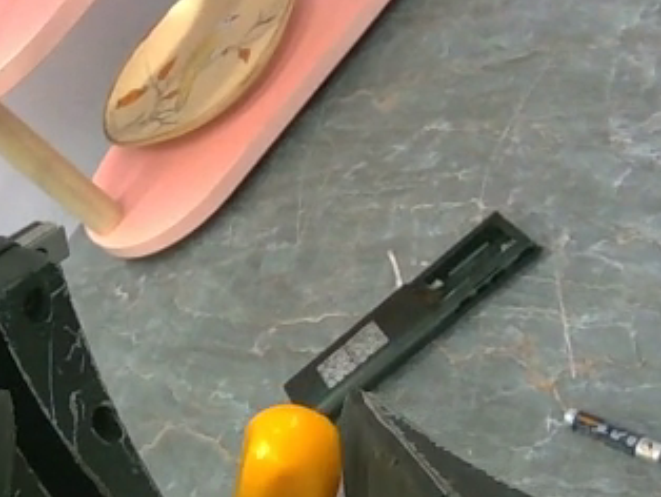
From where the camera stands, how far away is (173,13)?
0.740 metres

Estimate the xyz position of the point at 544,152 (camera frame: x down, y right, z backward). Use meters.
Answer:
(-0.052, 0.115, -0.481)

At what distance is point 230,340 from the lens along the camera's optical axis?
528 mm

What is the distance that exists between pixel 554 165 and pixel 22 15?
339 millimetres

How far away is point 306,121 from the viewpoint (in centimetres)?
62.4

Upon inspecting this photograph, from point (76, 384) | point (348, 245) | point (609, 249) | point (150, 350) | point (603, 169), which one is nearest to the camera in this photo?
point (76, 384)

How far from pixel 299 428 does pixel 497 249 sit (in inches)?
13.09

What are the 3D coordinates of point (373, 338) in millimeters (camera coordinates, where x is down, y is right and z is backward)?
(48, 22, -444)

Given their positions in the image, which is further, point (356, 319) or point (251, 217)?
point (251, 217)

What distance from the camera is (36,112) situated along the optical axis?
0.748m

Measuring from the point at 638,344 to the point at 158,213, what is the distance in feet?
1.153

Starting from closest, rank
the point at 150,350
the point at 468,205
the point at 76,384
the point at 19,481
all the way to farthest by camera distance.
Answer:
the point at 19,481, the point at 76,384, the point at 468,205, the point at 150,350

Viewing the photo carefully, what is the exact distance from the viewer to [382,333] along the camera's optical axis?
17.44 inches

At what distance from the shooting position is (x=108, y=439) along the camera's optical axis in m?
0.180

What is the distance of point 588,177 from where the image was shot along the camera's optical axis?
454 mm

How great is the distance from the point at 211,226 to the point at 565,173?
0.850 ft

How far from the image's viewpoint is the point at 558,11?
54.3 centimetres

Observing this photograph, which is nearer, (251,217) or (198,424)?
(198,424)

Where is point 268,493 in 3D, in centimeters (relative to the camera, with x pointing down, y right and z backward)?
(3.7, -0.9, -12.3)

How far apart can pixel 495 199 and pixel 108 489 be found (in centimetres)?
34.4

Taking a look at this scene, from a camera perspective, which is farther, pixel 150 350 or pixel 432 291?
pixel 150 350

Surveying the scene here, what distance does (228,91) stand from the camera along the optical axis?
621 mm

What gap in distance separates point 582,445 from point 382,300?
0.480 ft
